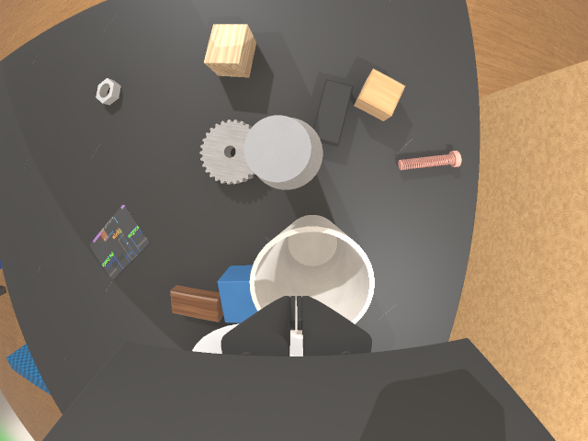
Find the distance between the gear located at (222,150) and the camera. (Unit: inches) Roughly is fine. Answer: Maybe 9 inches.
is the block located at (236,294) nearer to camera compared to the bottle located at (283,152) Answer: no
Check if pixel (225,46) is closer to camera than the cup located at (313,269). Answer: yes
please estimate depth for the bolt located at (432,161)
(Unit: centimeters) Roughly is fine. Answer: Its depth is about 23 centimeters.
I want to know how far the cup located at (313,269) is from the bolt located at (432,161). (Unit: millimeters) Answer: Somewhere around 149 millimeters.
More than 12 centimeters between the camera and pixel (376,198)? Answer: yes
